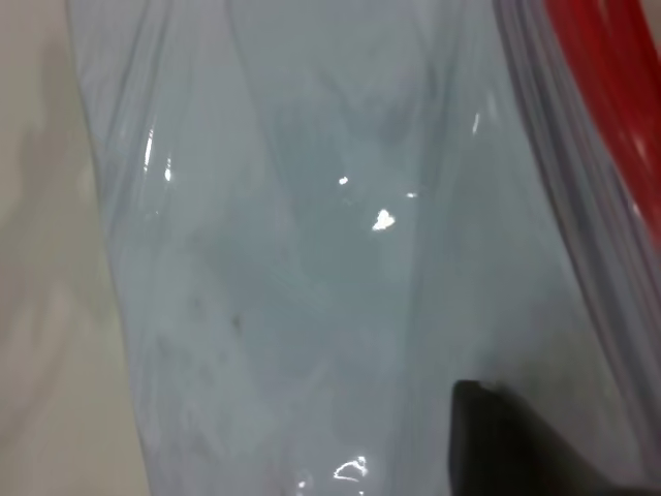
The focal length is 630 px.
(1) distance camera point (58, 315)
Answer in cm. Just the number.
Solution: 30.3
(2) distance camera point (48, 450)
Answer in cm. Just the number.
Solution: 31.0
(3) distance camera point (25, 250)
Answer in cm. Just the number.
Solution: 33.1
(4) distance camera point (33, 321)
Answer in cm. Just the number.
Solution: 32.2
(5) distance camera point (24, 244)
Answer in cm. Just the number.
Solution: 33.1
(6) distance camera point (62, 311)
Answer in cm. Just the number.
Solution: 30.1
